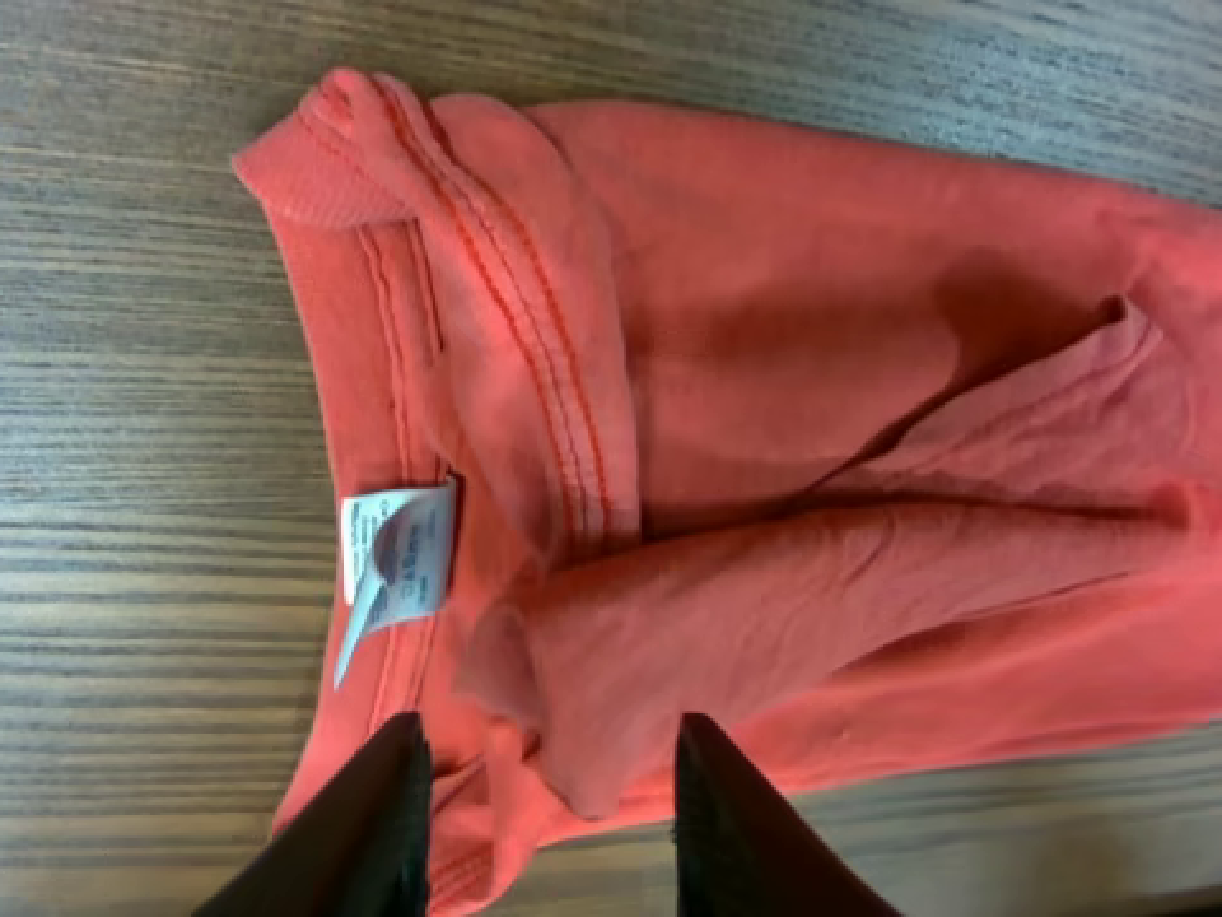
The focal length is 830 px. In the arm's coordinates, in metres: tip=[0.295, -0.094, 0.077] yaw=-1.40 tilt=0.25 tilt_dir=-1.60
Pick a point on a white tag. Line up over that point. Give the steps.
White tag: at (395, 526)
Going straight down, the gripper lands at: (453, 432)
Gap right in the picture: about -0.014 m
Gap up in the picture: about -0.020 m
Picture right, in the arm's axes = (cos(yaw), sin(yaw)) = (cos(-1.40), sin(-1.40)) = (0.170, -0.985)
Picture up, in the arm's axes = (-sin(yaw), cos(yaw)) = (0.985, 0.170)
Move = gap right * picture right + gap up * picture up = -0.014 * (0.170, -0.985) + (-0.020) * (0.985, 0.170) = (-0.022, 0.010) m
Goal = tip + move = (0.295, -0.094) + (-0.022, 0.010) = (0.273, -0.084) m
Length of the move = sqrt((-0.022)^2 + 0.010^2) = 0.024 m
Lined up to begin with (within 0.02 m)? 0.024 >= 0.02, so no
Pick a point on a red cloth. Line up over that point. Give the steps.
Red cloth: at (894, 416)
Going straight down, the gripper lands at: (453, 432)
Gap right in the picture: about 0.103 m
Gap up in the picture: about -0.008 m
Picture right, in the arm's axes = (cos(yaw), sin(yaw)) = (cos(-1.40), sin(-1.40)) = (0.170, -0.985)
Picture up, in the arm's axes = (-sin(yaw), cos(yaw)) = (0.985, 0.170)
Move = gap right * picture right + gap up * picture up = 0.103 * (0.170, -0.985) + (-0.008) * (0.985, 0.170) = (0.010, -0.103) m
Goal = tip + move = (0.295, -0.094) + (0.010, -0.103) = (0.305, -0.197) m
Length of the move = sqrt(0.010^2 + (-0.103)^2) = 0.103 m
Lined up to begin with (within 0.02 m)? 0.103 >= 0.02, so no
